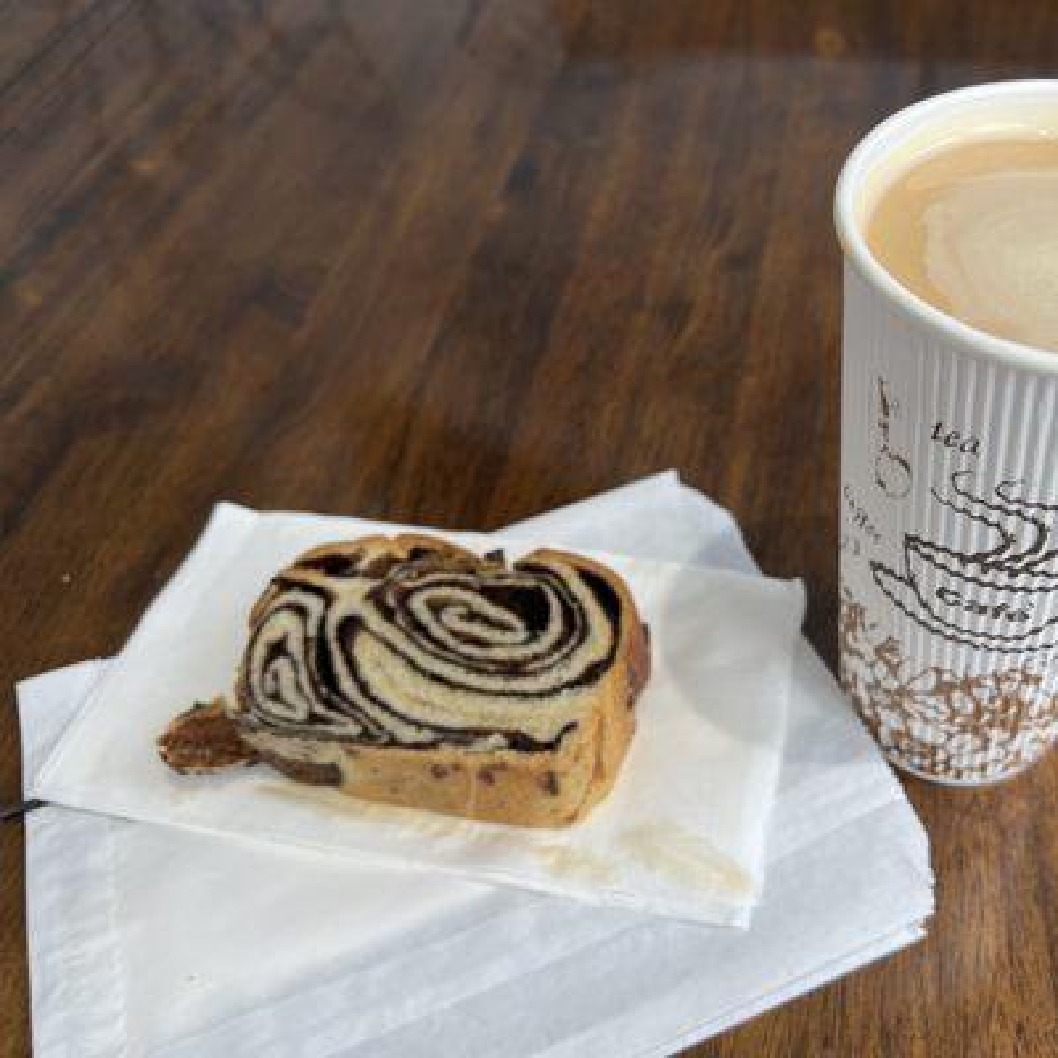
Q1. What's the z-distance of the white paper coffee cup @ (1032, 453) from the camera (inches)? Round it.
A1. approximately 11 inches

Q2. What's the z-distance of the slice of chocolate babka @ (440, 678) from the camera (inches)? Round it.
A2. approximately 14 inches

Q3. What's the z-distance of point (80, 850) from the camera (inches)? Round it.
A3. approximately 13 inches

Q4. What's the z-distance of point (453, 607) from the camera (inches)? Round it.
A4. approximately 14 inches

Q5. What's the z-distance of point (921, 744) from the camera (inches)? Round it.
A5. approximately 14 inches

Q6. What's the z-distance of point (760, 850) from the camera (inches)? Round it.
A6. approximately 13 inches

